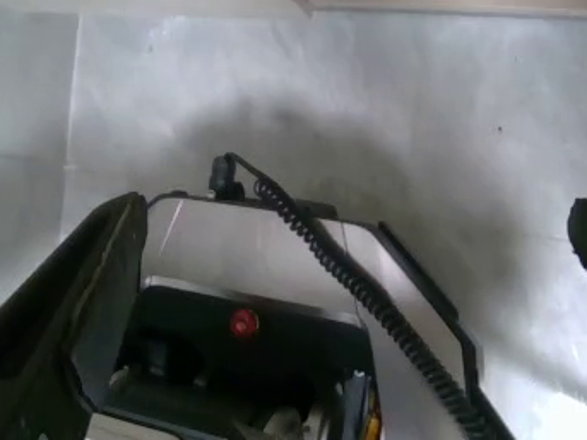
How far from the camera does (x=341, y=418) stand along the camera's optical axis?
0.533m

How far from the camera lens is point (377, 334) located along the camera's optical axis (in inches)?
20.33

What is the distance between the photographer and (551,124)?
675 mm

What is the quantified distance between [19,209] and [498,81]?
70.8cm

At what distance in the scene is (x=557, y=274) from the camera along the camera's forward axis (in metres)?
0.679

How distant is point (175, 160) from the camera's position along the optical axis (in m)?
0.857

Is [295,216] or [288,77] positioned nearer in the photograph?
[295,216]

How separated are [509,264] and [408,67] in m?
0.287

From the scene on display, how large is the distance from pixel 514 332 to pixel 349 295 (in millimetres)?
297

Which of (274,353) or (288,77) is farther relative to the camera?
(288,77)

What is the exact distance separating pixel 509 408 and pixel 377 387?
0.965ft

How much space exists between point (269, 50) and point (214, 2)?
0.180 meters

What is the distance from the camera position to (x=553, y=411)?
0.695 meters

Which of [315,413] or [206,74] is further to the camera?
[206,74]

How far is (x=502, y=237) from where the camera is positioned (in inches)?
27.67

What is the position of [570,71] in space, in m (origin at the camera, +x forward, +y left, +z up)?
(0.664, -0.337, 0.181)

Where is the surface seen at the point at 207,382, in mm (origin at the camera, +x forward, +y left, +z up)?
(576, 87, -167)

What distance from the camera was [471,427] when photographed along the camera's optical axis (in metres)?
0.504

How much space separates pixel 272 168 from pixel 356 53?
0.196 m

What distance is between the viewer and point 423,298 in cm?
51.6

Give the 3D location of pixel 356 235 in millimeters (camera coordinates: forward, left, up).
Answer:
(520, -59, -14)
